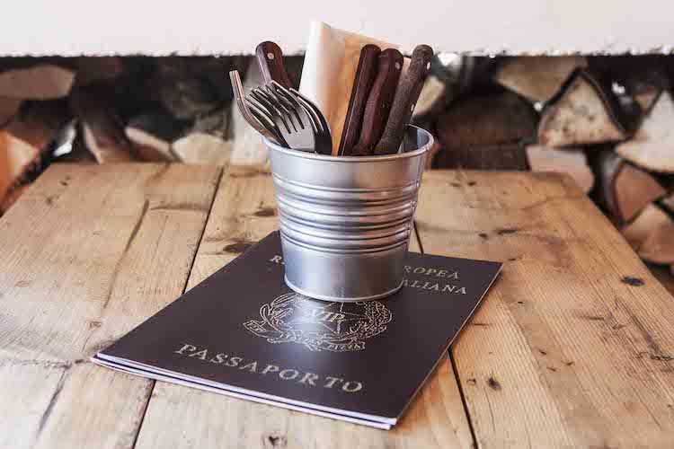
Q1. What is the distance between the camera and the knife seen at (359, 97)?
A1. about 90.0 centimetres

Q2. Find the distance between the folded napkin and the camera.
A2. about 92.2 centimetres

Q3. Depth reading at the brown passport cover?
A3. about 85.6 centimetres

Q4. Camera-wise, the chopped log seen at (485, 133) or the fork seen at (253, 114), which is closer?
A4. the fork

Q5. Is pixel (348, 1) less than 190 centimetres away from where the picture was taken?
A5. yes

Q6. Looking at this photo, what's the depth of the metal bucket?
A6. about 88.2 centimetres

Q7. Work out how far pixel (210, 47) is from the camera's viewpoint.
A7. about 136.5 centimetres

